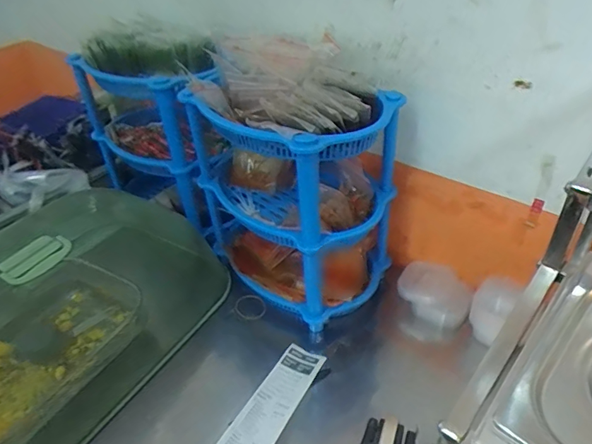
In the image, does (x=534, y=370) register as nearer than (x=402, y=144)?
Yes

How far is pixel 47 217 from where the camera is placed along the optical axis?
2.606 ft

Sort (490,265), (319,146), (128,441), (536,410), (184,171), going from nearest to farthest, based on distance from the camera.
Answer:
(536,410) → (319,146) → (128,441) → (490,265) → (184,171)

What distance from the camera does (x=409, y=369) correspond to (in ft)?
2.756

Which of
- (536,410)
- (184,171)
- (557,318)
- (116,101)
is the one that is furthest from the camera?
(116,101)

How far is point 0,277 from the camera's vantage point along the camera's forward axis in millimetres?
700

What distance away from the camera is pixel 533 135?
53.2cm

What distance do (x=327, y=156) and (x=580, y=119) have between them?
0.272 m

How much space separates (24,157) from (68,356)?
1.326 ft

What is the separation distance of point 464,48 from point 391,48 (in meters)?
0.096

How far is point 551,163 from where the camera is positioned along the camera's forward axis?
537 mm

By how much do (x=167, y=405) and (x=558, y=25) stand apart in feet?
2.110

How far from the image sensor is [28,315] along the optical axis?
2.494 ft

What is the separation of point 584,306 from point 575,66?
25.8cm

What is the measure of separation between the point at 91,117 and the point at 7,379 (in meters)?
0.483

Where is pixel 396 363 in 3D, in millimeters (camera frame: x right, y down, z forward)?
(180, 255, 832)

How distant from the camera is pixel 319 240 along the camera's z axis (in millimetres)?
582

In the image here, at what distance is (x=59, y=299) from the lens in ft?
2.462

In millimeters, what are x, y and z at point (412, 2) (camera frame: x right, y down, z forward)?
(136, -256, 539)

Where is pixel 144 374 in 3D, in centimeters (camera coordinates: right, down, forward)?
(-21.0, 21.1, 64.2)

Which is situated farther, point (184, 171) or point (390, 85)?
point (184, 171)

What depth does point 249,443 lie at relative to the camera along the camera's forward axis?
0.526m

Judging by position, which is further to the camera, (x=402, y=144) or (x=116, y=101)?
(x=116, y=101)
